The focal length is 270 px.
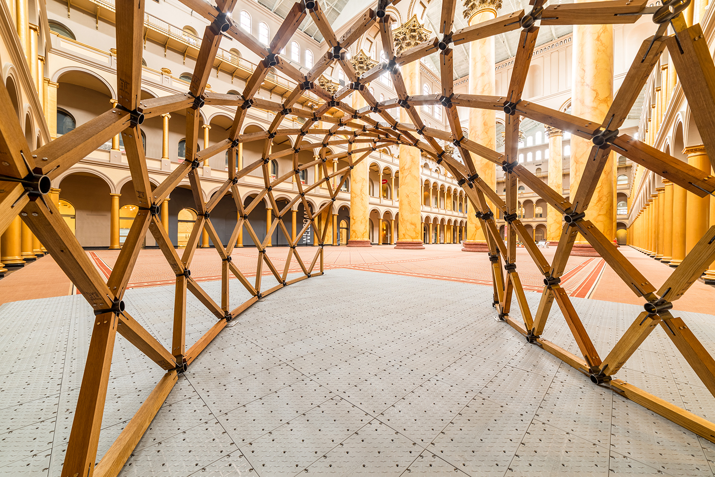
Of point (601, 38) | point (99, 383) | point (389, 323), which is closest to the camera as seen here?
point (99, 383)

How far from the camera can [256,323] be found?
262 cm

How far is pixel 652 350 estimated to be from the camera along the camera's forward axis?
1999mm

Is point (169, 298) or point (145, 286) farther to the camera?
point (145, 286)

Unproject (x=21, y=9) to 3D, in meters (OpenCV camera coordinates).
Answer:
(-7.61, -5.18, 6.19)

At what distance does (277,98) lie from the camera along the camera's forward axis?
20938 mm

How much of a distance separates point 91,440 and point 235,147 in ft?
8.26

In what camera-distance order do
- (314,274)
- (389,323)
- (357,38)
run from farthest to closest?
(314,274) > (389,323) > (357,38)

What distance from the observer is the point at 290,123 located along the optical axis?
18766 millimetres

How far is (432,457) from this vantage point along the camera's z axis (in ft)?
3.59

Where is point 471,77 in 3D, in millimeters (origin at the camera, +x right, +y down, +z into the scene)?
(5220, -7365, 12539)

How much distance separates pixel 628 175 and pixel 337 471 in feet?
144

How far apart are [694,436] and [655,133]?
15825 mm

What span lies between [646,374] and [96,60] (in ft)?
65.0

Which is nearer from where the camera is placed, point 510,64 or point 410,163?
point 410,163

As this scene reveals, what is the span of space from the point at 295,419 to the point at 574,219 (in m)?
1.91

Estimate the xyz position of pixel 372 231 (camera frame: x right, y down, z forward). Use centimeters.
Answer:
(150, -71, 2809)

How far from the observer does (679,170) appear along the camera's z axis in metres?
1.23

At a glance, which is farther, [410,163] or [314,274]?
[410,163]

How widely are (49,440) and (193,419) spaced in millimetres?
537

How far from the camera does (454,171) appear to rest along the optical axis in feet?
9.98

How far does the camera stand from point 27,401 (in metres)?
1.38

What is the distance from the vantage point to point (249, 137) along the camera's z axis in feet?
9.71
